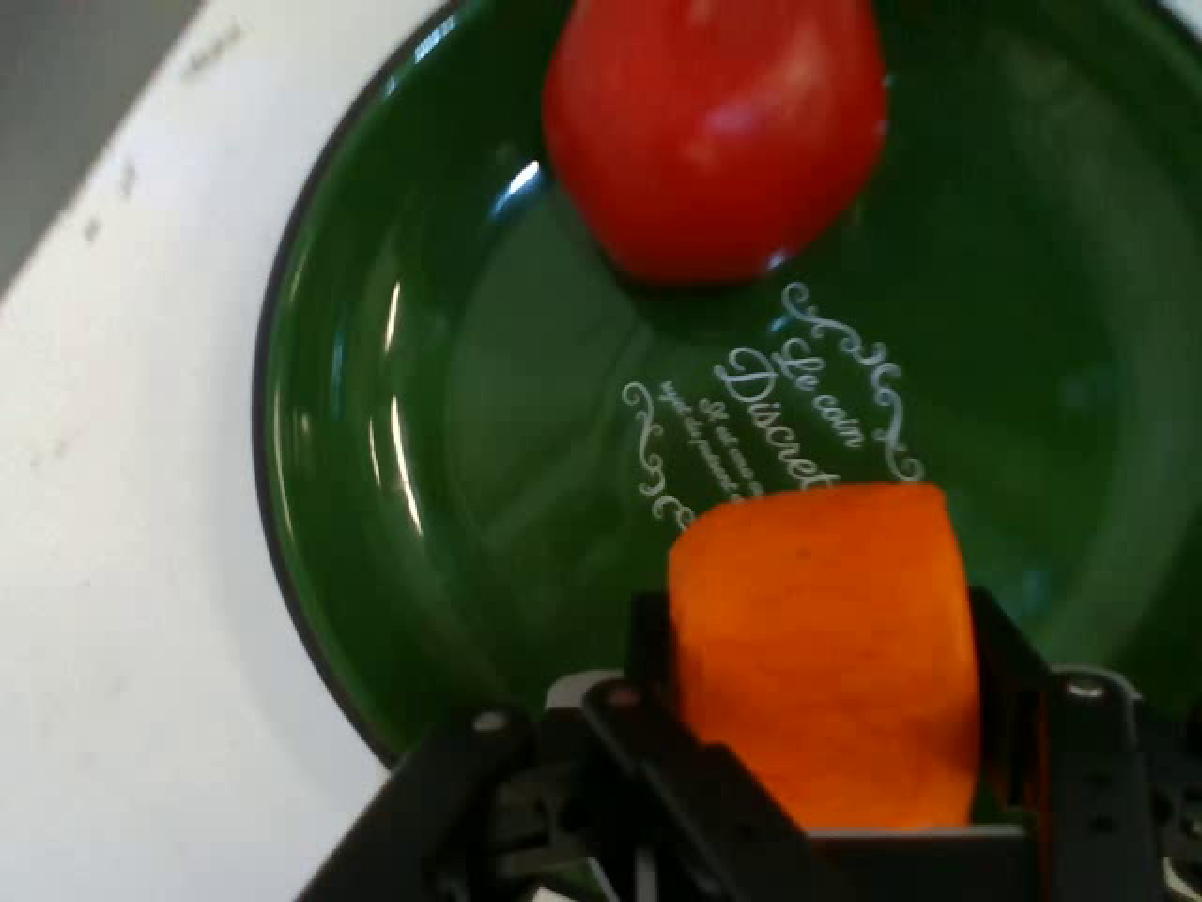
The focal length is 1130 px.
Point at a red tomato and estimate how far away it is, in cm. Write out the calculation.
Pixel: (714, 123)
Opposite edges: (547, 141), (881, 141)
Size in pixels = 881 − 547 = 334 px
Actual size ≈ 6.7 cm
Depth = focal length × actual size / size in pixels = 1130 × 6.7 / 334 = 22.7 cm
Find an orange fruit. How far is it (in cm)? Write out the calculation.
Pixel: (827, 649)
Opposite edges: (671, 666), (975, 653)
Size in pixels = √((975 − 671)² + (666 − 653)²) = 304 px
Actual size ≈ 4.2 cm
Depth = focal length × actual size / size in pixels = 1130 × 4.2 / 304 = 15.6 cm
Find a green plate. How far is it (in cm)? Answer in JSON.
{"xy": [416, 450], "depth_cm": 26.8}
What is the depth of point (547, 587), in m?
0.265
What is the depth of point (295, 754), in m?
0.275
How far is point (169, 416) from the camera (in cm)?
29.0
